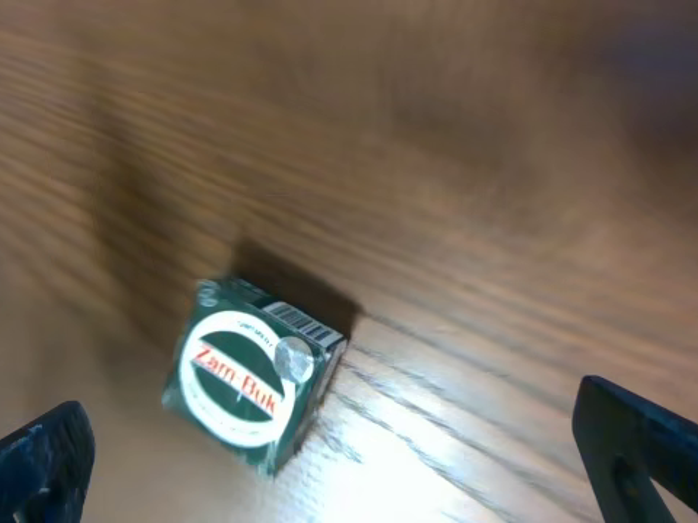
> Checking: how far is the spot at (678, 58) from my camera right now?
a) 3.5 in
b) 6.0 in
b
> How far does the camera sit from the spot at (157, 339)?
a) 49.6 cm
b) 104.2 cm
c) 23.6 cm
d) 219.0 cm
c
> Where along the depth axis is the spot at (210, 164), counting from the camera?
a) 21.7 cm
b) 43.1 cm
a
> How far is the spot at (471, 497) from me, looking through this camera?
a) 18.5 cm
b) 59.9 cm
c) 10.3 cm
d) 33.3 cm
a
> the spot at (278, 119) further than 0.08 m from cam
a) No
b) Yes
b
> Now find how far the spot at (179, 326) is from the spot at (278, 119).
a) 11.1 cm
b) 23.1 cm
a
